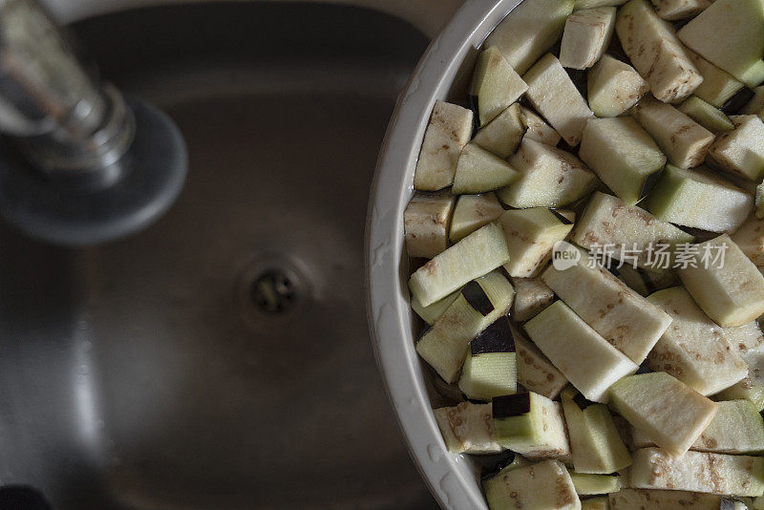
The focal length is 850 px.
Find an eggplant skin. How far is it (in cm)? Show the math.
Position in the image: (494, 339)
Edge pixels: (470, 350), (511, 330)
Span in pixels = √((511 − 470)² + (350 − 330)²) = 46 px
Actual span ≈ 1.7 cm
Depth = focal length × actual span / span in pixels = 850 × 1.7 / 46 = 31.4 cm
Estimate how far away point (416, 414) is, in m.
0.307
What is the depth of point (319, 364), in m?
0.429
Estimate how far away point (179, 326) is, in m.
0.432
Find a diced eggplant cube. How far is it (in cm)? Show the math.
Position in the image: (606, 306)
Edge pixels: (551, 265), (654, 344)
Span in pixels = √((654 − 551)² + (344 − 265)²) = 130 px
Actual span ≈ 4.7 cm
Depth = focal length × actual span / span in pixels = 850 × 4.7 / 130 = 30.7 cm
